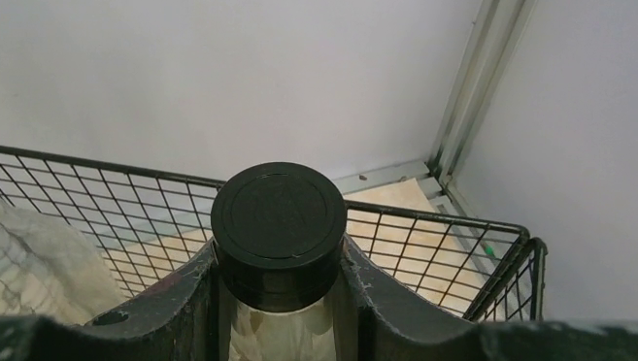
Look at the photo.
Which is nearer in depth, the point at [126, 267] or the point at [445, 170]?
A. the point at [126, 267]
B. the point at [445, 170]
A.
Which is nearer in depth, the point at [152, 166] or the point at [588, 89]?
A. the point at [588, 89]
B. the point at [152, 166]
A.
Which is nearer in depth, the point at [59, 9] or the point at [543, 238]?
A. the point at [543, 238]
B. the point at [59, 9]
B.
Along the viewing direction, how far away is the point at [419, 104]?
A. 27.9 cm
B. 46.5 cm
B.
